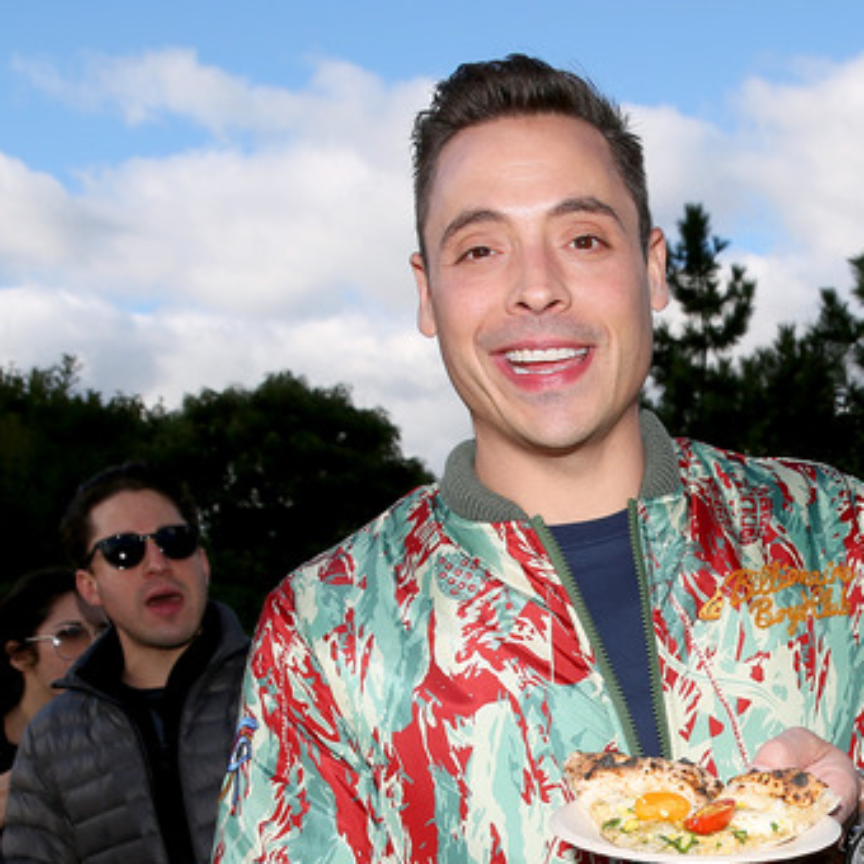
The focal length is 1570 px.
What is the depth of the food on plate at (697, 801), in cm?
177.7
